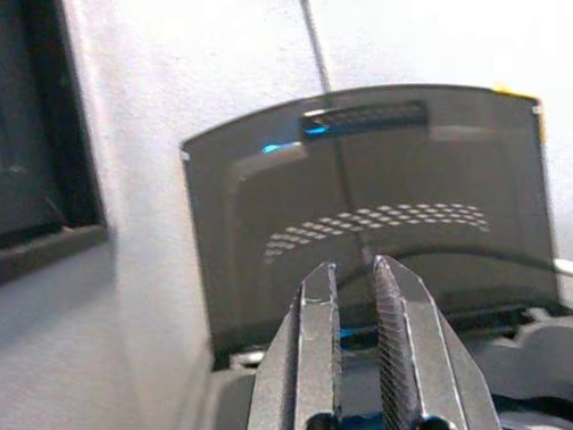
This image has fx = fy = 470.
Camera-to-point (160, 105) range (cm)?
69.2 centimetres
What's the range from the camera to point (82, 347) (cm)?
60.2 centimetres
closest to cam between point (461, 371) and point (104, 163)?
point (461, 371)
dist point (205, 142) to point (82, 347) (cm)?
31.1 centimetres
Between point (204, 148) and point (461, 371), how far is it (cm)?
50.0 centimetres
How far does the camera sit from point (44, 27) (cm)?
63.9 centimetres
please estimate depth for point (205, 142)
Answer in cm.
54.8 centimetres
